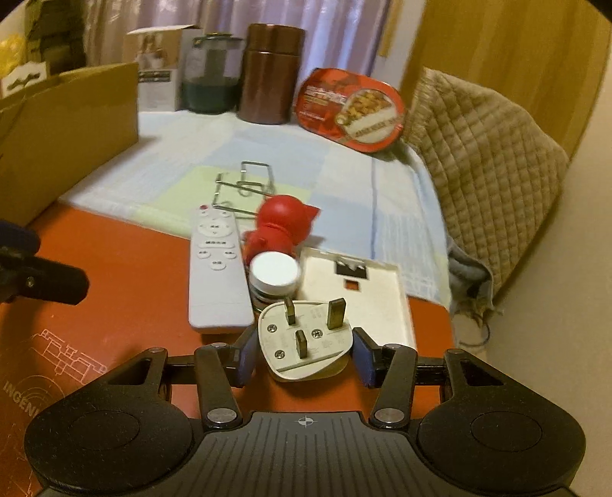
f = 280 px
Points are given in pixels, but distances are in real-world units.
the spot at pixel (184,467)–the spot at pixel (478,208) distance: 66.9 cm.
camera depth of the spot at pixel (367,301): 21.8 cm.
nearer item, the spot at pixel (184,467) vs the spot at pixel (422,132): The spot at pixel (184,467).
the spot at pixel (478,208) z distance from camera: 54.5 cm.
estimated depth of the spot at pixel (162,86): 44.0 cm.
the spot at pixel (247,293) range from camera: 18.4 cm.
